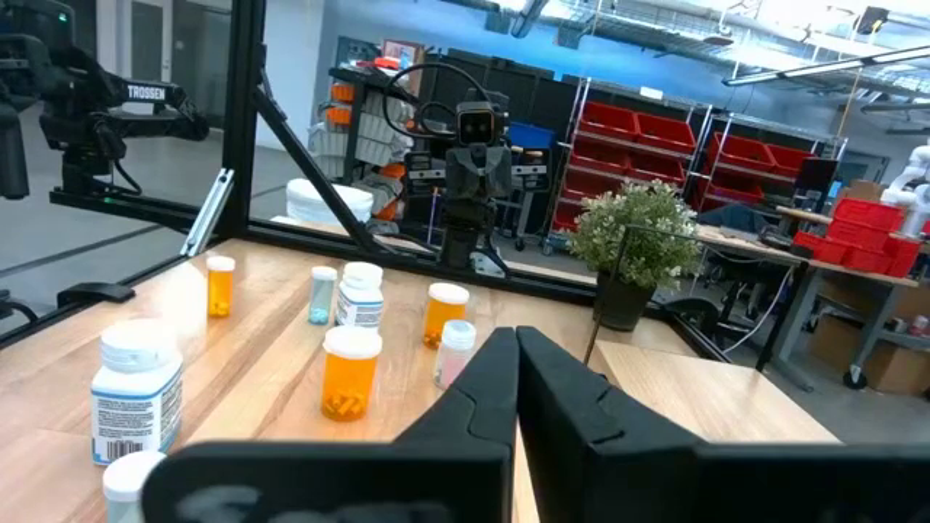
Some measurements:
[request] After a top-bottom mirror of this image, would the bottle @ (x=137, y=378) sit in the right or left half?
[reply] left
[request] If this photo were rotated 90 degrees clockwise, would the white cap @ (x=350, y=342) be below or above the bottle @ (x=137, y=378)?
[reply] below
